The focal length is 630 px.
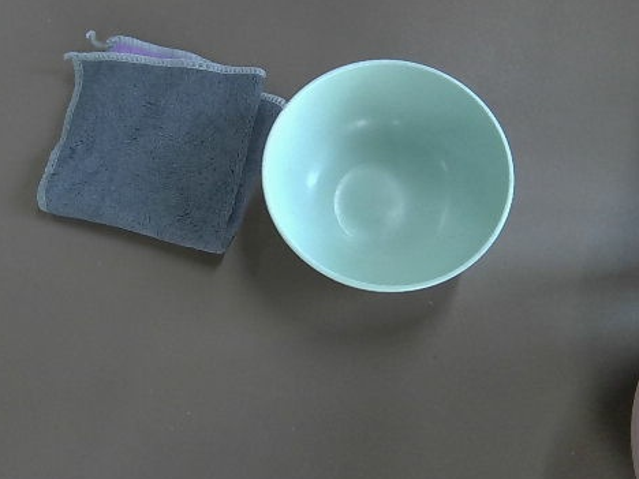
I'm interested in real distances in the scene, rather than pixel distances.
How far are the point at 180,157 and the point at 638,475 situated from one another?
29.8cm

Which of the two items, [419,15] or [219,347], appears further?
[419,15]

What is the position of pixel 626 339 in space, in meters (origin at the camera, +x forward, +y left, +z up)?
(0.372, -0.176, -0.057)

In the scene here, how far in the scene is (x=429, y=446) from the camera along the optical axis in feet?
1.159

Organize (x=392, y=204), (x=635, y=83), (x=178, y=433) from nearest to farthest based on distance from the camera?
(x=178, y=433) < (x=392, y=204) < (x=635, y=83)

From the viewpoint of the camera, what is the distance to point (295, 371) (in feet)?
1.194

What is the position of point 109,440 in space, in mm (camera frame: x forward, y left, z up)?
(352, 118, -113)

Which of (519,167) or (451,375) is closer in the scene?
(451,375)

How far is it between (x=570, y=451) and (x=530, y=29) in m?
0.270

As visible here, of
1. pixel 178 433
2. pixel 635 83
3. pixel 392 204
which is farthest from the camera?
pixel 635 83

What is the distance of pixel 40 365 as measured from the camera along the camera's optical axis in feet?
1.191

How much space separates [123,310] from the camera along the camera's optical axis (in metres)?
0.373

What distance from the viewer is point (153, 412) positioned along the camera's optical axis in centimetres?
35.6

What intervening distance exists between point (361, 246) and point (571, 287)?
0.418 ft

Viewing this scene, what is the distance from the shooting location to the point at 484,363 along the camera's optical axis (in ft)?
1.203

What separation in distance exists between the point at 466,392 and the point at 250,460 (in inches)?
5.00

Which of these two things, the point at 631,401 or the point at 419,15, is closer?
the point at 631,401

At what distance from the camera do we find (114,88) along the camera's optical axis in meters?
0.407

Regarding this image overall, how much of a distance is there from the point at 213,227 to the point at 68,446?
0.488ft

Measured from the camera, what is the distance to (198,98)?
0.405 m

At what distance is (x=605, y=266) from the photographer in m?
0.384

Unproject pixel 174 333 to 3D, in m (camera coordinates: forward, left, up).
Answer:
(0.369, 0.086, -0.056)

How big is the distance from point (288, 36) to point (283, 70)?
27 mm
